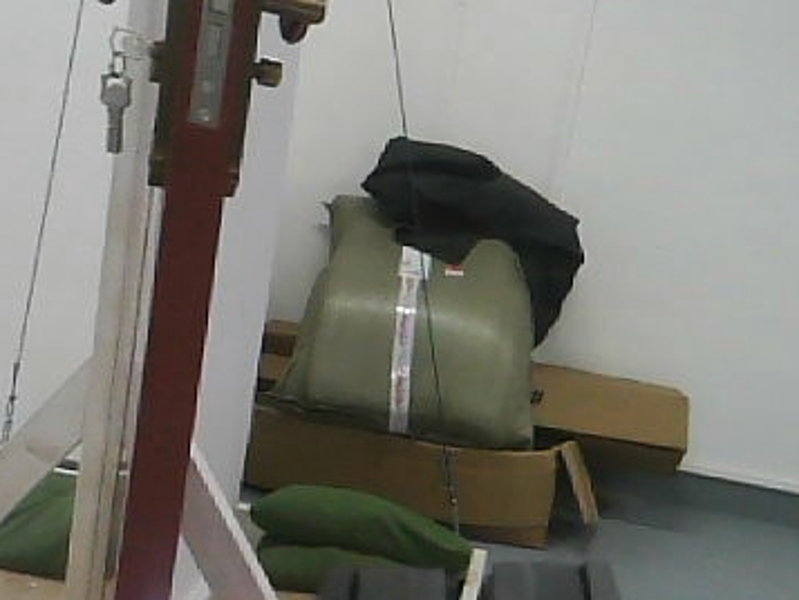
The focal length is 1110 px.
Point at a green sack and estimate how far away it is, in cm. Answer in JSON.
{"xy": [339, 518], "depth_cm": 225.7}
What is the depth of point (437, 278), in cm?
276.0
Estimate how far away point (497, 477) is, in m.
2.667
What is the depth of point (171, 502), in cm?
92.1
